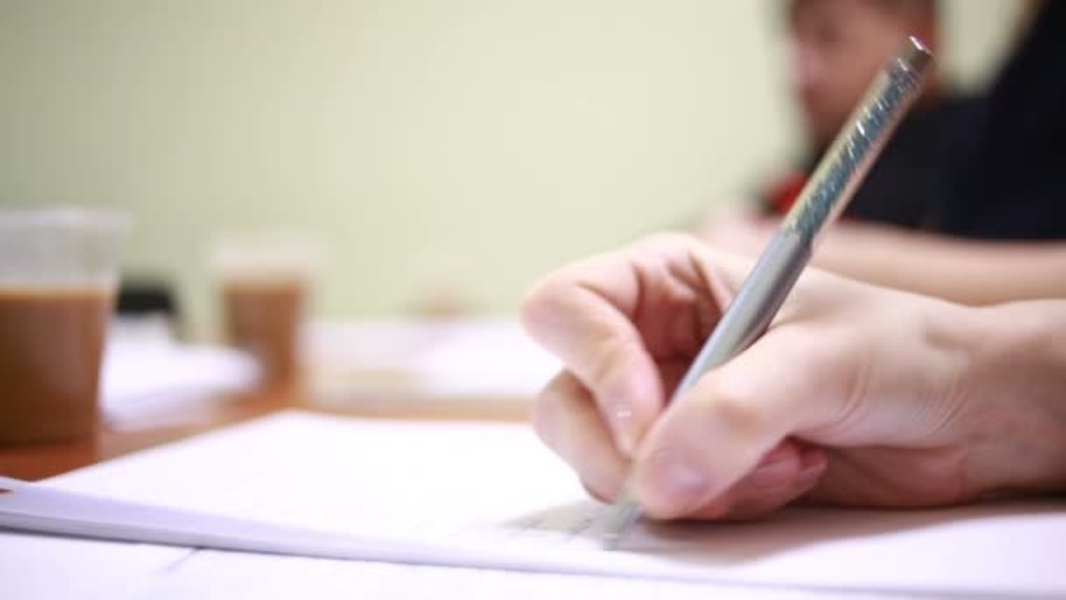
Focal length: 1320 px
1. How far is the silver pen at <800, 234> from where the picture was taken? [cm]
29.8
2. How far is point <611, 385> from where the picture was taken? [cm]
31.2
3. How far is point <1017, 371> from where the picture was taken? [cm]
31.3
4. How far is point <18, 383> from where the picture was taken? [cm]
42.9
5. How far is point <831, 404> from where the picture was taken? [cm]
29.3
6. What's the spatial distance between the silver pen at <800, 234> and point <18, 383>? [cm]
26.5
